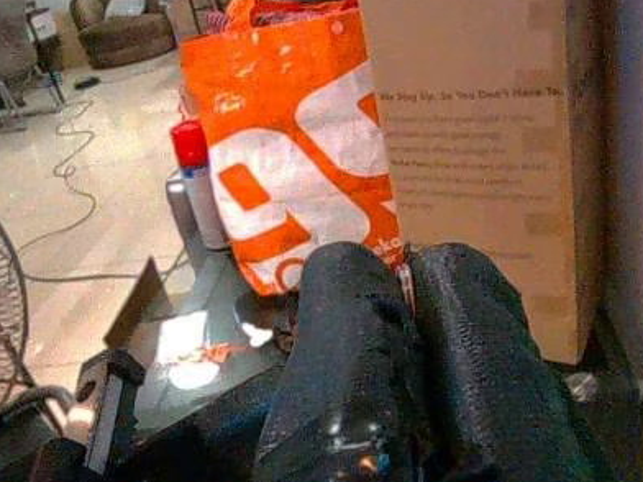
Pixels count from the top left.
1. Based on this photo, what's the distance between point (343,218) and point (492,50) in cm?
29.1 cm.
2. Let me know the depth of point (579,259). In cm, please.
54.2 cm.
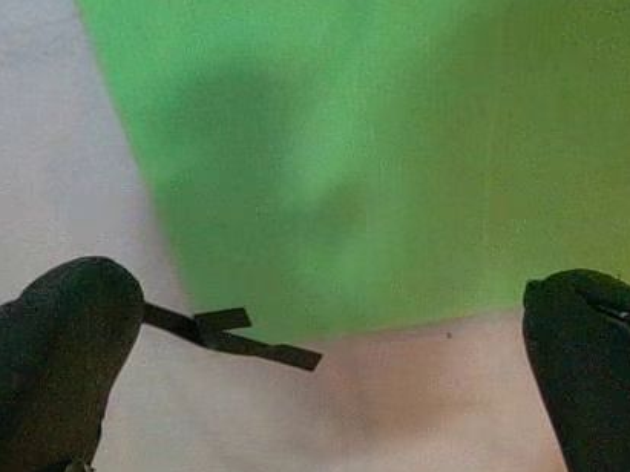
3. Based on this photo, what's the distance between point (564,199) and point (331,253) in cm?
11.4 cm.
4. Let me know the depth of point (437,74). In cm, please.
26.1 cm.
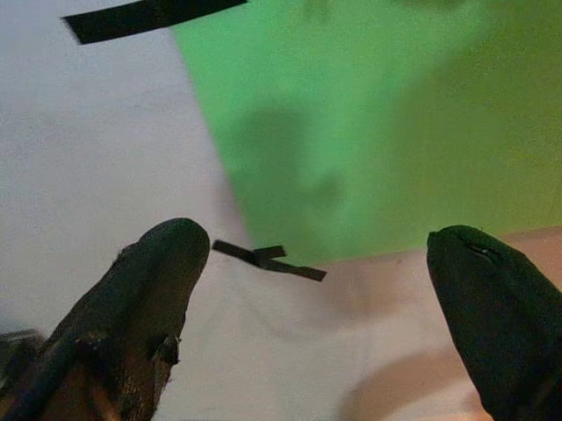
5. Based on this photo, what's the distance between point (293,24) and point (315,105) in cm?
5.5 cm.
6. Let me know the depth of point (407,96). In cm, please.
24.8 cm.
